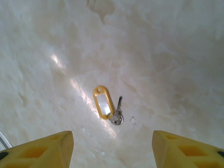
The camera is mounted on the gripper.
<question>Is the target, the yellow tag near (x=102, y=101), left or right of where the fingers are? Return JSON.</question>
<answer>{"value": "left"}</answer>
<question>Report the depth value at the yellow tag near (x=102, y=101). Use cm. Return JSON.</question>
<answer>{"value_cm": 19.8}</answer>
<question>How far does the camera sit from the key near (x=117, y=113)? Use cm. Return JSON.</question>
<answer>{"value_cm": 19.5}</answer>
